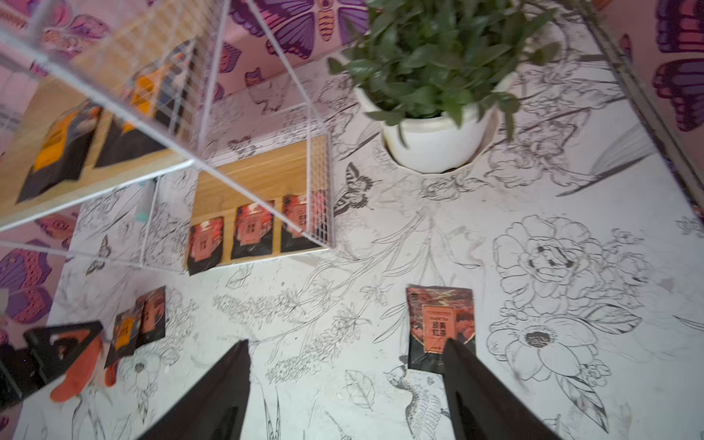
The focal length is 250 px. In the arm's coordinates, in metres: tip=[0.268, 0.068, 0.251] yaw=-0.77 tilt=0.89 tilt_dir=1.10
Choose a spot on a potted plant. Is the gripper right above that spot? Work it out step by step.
Potted plant: at (438, 54)
Where the gripper would land: (412, 331)
Offset right in the image ≈ 0.055 m
Offset up in the image ≈ 0.182 m
Image right, in the arm's axes = (cos(yaw), sin(yaw)) = (cos(-0.77), sin(-0.77)) = (0.718, -0.696)
Image up, in the arm's axes = (-sin(yaw), cos(yaw)) = (0.696, 0.718)
Move = offset right * image right + offset up * image up = 0.055 * (0.718, -0.696) + 0.182 * (0.696, 0.718) = (0.166, 0.092) m
Goal = tip + move = (0.268, 0.068) + (0.166, 0.092) = (0.434, 0.160) m
Length of the move = sqrt(0.166^2 + 0.092^2) = 0.190 m
Lined up (within 0.02 m)? 0.190 >= 0.02, so no
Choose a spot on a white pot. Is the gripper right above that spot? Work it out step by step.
White pot: at (443, 145)
Where the gripper would land: (412, 331)
Offset right in the image ≈ 0.059 m
Offset up in the image ≈ 0.182 m
Image right, in the arm's axes = (cos(yaw), sin(yaw)) = (cos(-0.77), sin(-0.77)) = (0.718, -0.696)
Image up, in the arm's axes = (-sin(yaw), cos(yaw)) = (0.696, 0.718)
Move = offset right * image right + offset up * image up = 0.059 * (0.718, -0.696) + 0.182 * (0.696, 0.718) = (0.169, 0.090) m
Goal = tip + move = (0.268, 0.068) + (0.169, 0.090) = (0.437, 0.158) m
Length of the move = sqrt(0.169^2 + 0.090^2) = 0.191 m
Lined up (within 0.02 m)? 0.191 >= 0.02, so no
